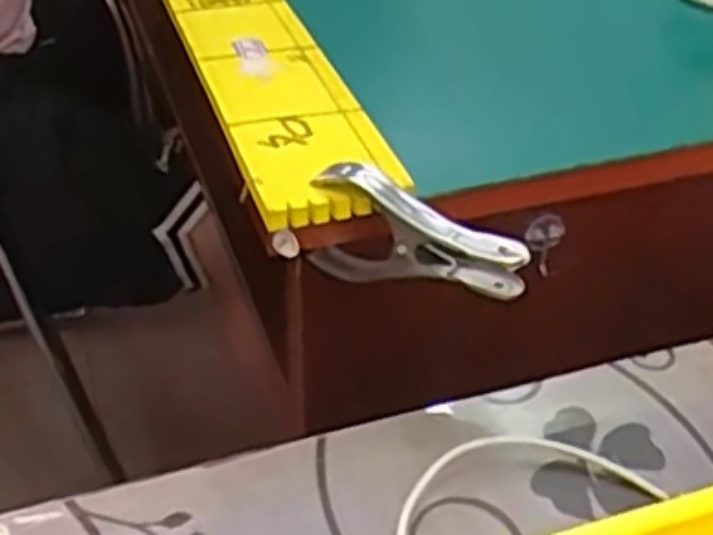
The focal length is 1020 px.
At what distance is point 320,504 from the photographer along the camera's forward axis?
463 mm

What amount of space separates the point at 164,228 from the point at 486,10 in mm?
339

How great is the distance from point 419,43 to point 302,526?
491mm

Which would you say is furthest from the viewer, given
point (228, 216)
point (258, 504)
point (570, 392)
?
point (228, 216)

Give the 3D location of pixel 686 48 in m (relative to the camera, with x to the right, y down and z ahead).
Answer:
(0.270, -0.180, 0.845)

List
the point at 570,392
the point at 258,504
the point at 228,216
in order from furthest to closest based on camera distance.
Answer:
the point at 228,216 > the point at 570,392 > the point at 258,504

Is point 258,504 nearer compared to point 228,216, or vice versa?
point 258,504

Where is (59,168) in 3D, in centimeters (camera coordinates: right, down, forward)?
(-27.4, -9.2, 93.6)

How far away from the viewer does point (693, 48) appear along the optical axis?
0.84 meters

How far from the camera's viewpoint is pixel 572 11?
85.8 cm

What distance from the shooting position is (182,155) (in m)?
0.94

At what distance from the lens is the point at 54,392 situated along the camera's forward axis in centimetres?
156.8

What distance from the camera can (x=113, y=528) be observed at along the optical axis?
46.6 centimetres

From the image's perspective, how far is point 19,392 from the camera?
1556 millimetres

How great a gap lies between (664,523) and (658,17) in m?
0.57

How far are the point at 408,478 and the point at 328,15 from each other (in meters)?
0.46

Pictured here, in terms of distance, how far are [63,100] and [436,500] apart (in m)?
0.63

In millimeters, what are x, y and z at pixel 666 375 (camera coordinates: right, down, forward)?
(161, 56, 540)

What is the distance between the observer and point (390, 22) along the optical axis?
836mm

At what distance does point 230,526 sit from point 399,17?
0.50 metres

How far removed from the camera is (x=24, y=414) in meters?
1.57

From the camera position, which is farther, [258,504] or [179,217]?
[179,217]
